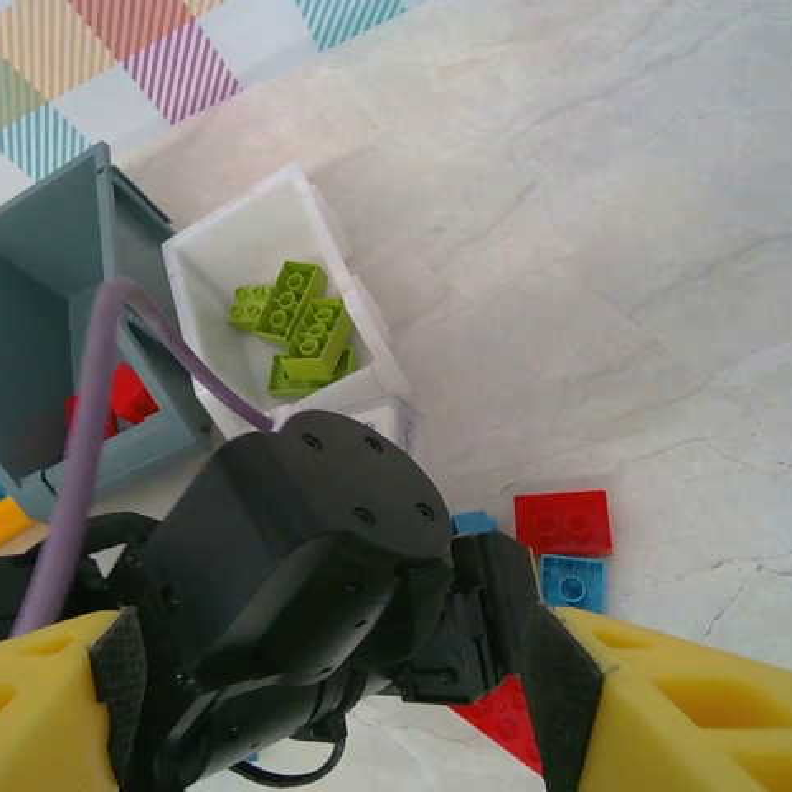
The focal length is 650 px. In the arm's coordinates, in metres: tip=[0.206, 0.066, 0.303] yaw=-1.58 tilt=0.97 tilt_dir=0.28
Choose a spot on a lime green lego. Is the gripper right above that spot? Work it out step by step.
Lime green lego: at (325, 325)
Where the gripper would land: (551, 692)
Error right in the image: about -0.112 m
Error up in the image: about 0.236 m
Image right, in the arm's axes = (cos(yaw), sin(yaw)) = (cos(-1.58), sin(-1.58)) = (-0.009, -1.000)
Image up, in the arm's axes = (-sin(yaw), cos(yaw)) = (1.000, -0.009)
Move = error right * image right + error up * image up = -0.112 * (-0.009, -1.000) + 0.236 * (1.000, -0.009) = (0.237, 0.110) m
Goal = tip + move = (0.206, 0.066) + (0.237, 0.110) = (0.443, 0.176) m
Distance to move = sqrt(0.237^2 + 0.110^2) = 0.261 m
Lined up (within 0.02 m)? 0.261 >= 0.02, so no
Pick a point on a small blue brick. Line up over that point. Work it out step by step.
Small blue brick: at (571, 581)
Where the gripper would land: (551, 692)
Error right in the image: about 0.020 m
Error up in the image: about 0.052 m
Image right, in the arm's axes = (cos(yaw), sin(yaw)) = (cos(-1.58), sin(-1.58)) = (-0.009, -1.000)
Image up, in the arm's axes = (-sin(yaw), cos(yaw)) = (1.000, -0.009)
Move = error right * image right + error up * image up = 0.020 * (-0.009, -1.000) + 0.052 * (1.000, -0.009) = (0.052, -0.020) m
Goal = tip + move = (0.206, 0.066) + (0.052, -0.020) = (0.258, 0.046) m
Distance to move = sqrt(0.052^2 + (-0.020)^2) = 0.056 m
Lined up before the move (within 0.02 m)? 0.056 >= 0.02, so no
